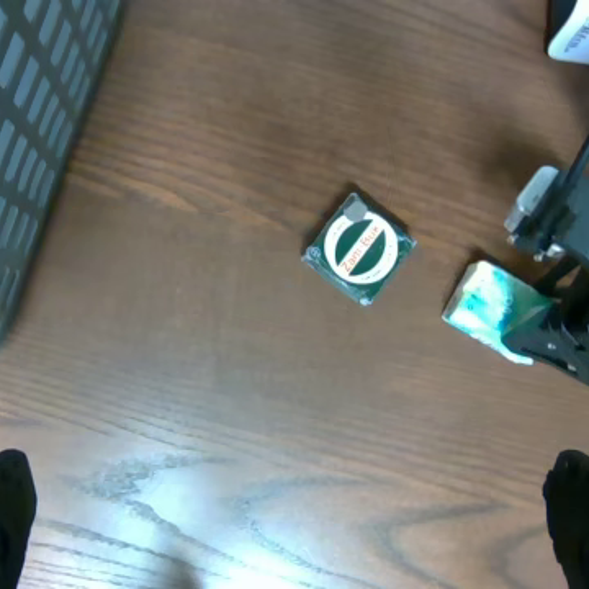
### Tool tip moves 390 millimetres along its heading. Still short of the dark green cardboard ointment box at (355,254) afterwards? Answer yes or no.
no

### Determine the left-right offset of the dark green cardboard ointment box from the fingertips. Reply in plain English.
54 millimetres right to line up with the dark green cardboard ointment box.

### Tell me how much farther the gripper must advance to line up with the pale mint soft plastic packet at (494,301). Tell me briefly.
Around 291 millimetres to go.

